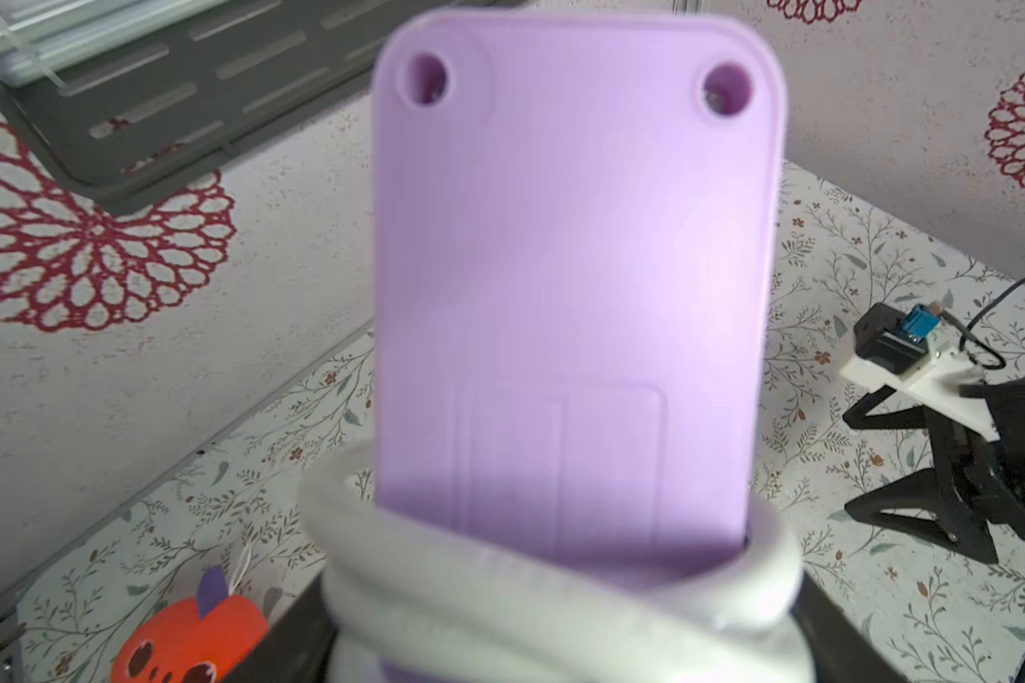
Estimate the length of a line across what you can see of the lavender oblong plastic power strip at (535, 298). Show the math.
True size ≈ 5.2 cm
Opposite edges: (376, 294), (766, 304)
Apparent size = √((766 − 376)² + (304 − 294)²) = 390 px
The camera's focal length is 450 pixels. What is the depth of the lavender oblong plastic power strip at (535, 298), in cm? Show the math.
Depth = focal length × true size / apparent size = 450 × 5.2 / 390 = 6.0 cm
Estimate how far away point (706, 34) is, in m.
0.056
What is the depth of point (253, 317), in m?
0.520
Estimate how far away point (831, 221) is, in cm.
64.5
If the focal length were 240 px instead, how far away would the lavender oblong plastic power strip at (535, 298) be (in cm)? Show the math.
Depth = focal length × true size / apparent size = 240 × 5.2 / 390 = 3.2 cm
